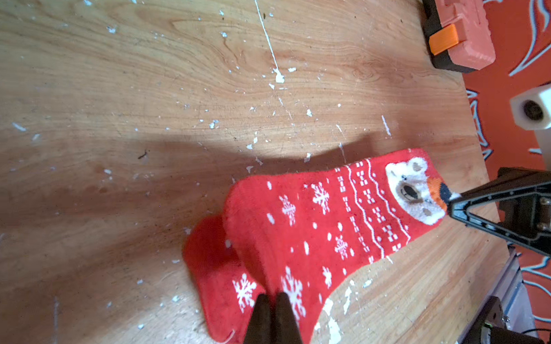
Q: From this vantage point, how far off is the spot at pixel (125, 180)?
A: 131mm
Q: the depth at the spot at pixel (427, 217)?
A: 224mm
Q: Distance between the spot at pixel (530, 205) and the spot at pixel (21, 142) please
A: 379mm
